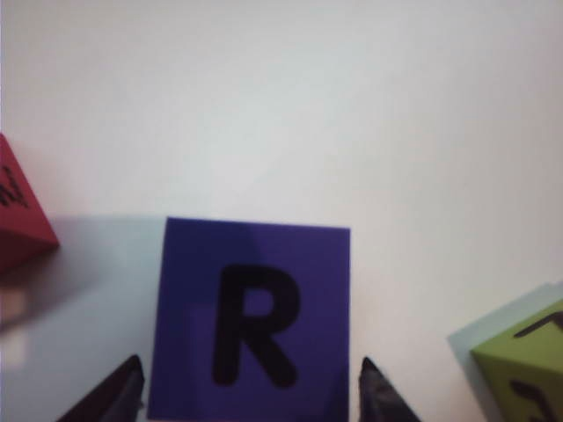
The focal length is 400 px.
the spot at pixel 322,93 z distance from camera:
17.1 cm
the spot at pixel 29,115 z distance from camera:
15.9 cm
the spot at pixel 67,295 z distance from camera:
14.8 cm
